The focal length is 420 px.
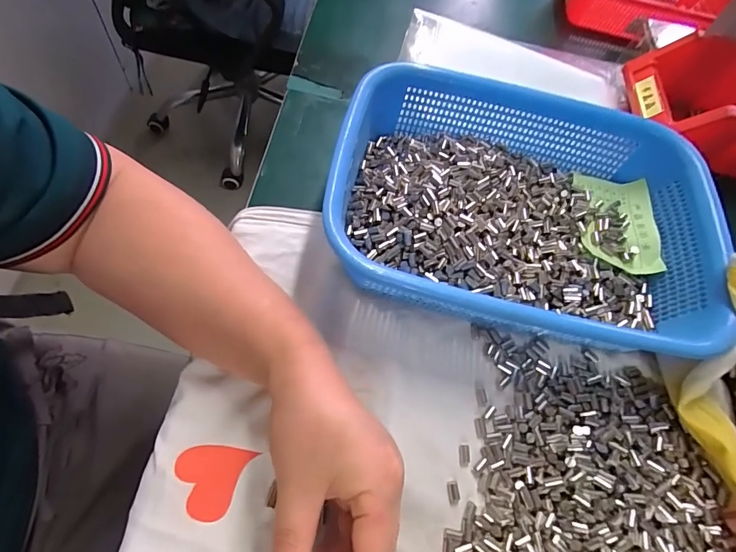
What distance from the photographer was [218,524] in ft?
0.81

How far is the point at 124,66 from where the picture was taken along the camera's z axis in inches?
47.44

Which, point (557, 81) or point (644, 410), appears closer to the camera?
point (644, 410)

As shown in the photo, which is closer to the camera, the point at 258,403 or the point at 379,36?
the point at 258,403

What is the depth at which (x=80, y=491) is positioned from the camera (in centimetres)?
37.1

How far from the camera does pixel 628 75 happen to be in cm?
46.1

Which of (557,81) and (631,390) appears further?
(557,81)

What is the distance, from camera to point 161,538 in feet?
0.78

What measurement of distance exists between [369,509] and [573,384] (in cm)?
19.2

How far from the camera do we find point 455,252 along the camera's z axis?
307mm

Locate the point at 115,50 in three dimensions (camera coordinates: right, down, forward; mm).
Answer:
(-744, -665, 1166)

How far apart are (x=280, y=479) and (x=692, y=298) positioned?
0.31m

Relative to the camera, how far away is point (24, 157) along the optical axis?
0.20 meters

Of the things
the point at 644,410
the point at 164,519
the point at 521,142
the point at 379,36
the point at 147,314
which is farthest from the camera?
the point at 379,36

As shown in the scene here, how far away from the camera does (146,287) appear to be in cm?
25.9

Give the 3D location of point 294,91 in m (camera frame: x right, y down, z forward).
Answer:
(-0.074, -0.187, 0.411)

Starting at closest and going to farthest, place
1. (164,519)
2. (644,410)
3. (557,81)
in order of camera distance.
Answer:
(164,519), (644,410), (557,81)

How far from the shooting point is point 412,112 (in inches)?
14.67

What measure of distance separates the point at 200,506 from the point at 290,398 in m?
0.09

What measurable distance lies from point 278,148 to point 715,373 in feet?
1.25

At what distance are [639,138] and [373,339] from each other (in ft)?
0.94

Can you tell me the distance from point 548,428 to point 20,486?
412mm

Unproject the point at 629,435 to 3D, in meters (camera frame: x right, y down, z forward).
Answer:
(0.177, 0.108, 0.297)
